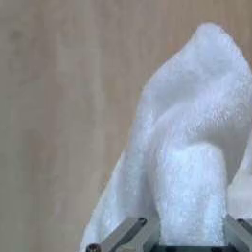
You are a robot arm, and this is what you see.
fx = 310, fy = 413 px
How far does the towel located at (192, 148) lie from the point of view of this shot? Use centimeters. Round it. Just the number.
16
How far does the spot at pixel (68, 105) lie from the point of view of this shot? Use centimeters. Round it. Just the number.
21
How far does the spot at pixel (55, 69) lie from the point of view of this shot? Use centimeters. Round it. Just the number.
20
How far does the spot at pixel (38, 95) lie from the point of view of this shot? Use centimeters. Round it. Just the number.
19
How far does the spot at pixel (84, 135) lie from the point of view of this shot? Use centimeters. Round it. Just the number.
22
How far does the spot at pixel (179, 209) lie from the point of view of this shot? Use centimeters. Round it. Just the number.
15
